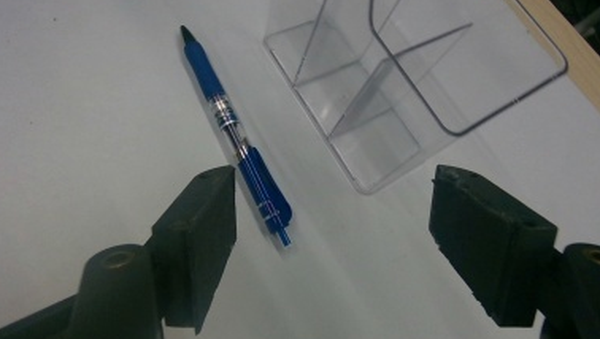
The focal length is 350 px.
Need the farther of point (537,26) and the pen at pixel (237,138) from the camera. the pen at pixel (237,138)
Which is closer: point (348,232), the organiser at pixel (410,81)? the organiser at pixel (410,81)
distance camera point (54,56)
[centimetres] about 19.5 centimetres
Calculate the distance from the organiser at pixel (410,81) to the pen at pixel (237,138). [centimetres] about 9.9 centimetres
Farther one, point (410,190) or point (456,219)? point (410,190)
